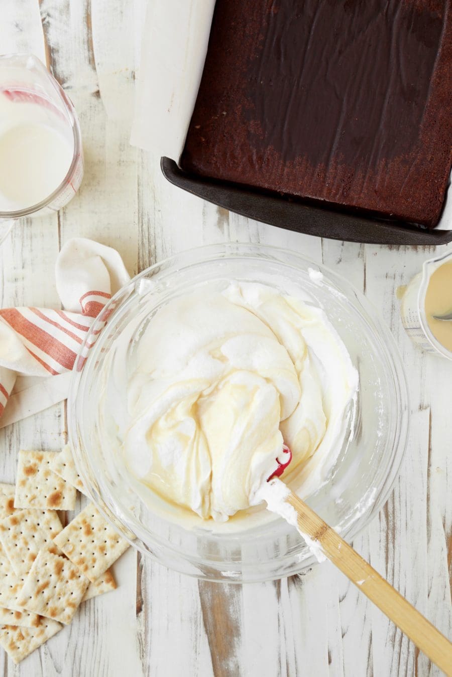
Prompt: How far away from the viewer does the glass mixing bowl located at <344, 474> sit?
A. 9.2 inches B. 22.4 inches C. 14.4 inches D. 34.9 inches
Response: B.

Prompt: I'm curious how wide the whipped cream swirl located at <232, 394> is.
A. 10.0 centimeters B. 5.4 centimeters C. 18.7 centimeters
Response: C.

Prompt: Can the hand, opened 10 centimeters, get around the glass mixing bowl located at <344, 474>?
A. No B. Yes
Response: A.

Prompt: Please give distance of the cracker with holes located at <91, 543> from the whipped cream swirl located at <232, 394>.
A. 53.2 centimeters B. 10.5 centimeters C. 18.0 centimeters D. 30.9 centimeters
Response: C.

